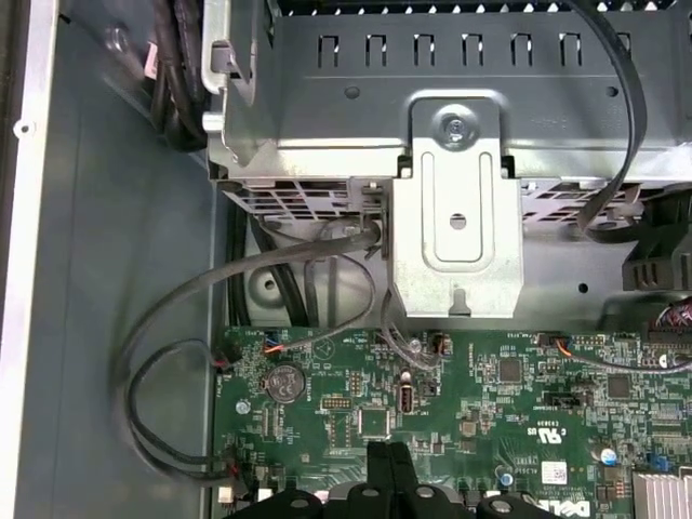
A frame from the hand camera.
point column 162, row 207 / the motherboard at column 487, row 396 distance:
189 millimetres
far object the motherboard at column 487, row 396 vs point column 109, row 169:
The motherboard at column 487, row 396
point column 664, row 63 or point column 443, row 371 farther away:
Point column 443, row 371
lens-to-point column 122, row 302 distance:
152 millimetres
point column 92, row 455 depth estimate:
134 millimetres
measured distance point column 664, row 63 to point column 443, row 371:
168 millimetres
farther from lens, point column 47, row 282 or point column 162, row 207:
Point column 162, row 207
